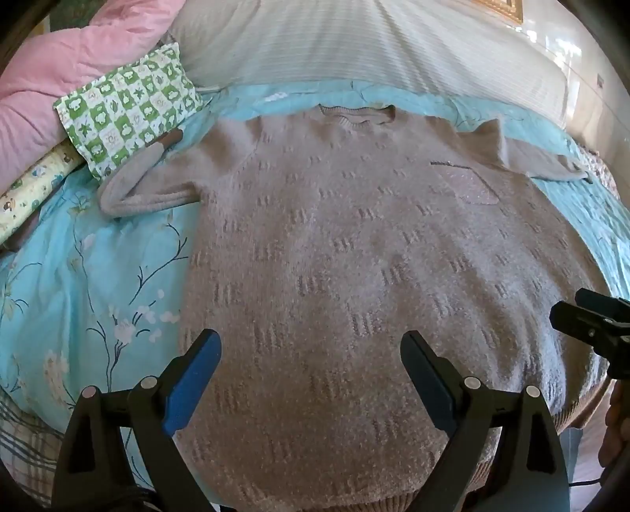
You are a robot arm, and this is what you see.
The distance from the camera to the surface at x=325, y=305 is 17.4 cm.
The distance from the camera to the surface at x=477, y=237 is 21.6 cm.
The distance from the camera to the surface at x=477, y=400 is 5.5 cm.
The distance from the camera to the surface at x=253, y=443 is 11.9 cm.
